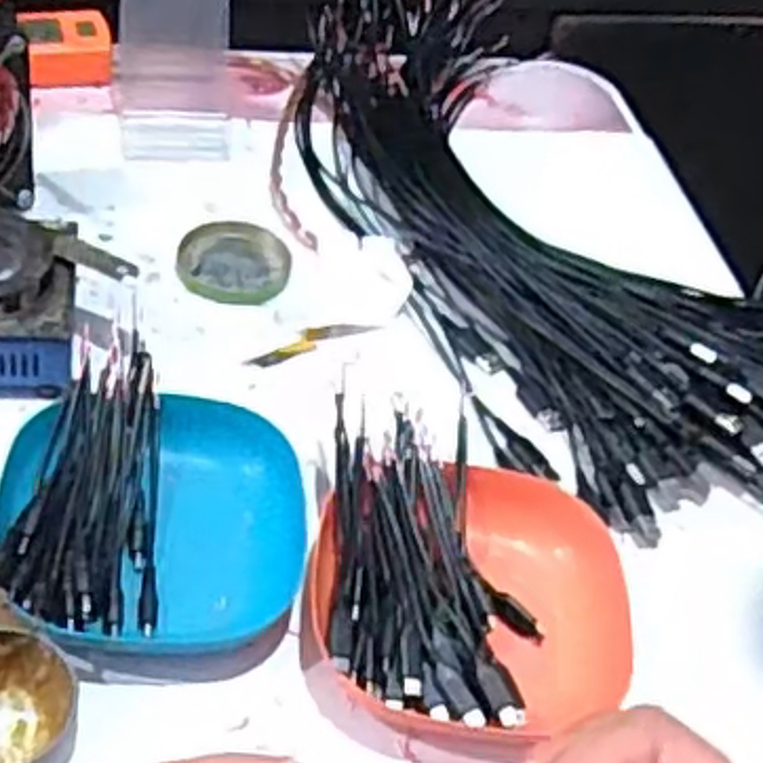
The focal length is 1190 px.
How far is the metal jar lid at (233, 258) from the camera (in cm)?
71.0
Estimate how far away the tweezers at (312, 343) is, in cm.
66.8
